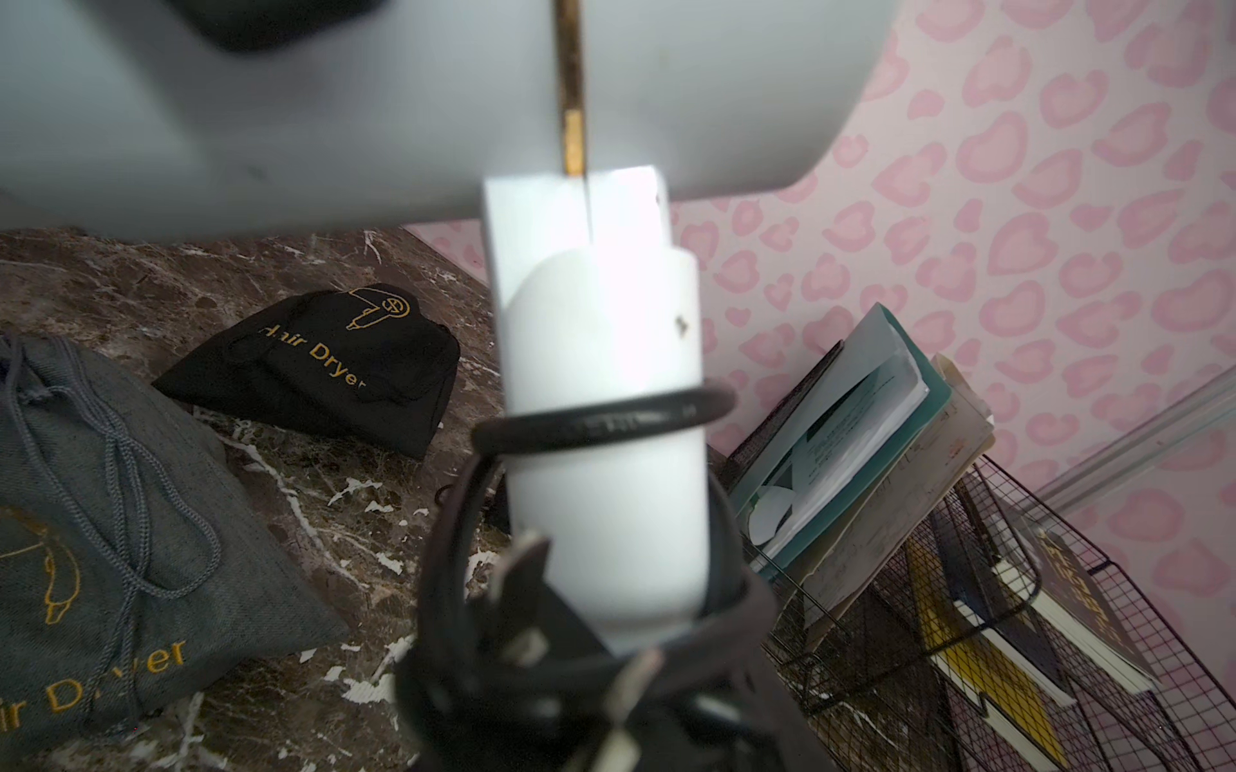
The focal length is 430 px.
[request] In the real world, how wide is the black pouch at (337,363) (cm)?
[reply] 12.1
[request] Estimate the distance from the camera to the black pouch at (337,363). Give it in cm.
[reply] 36.4
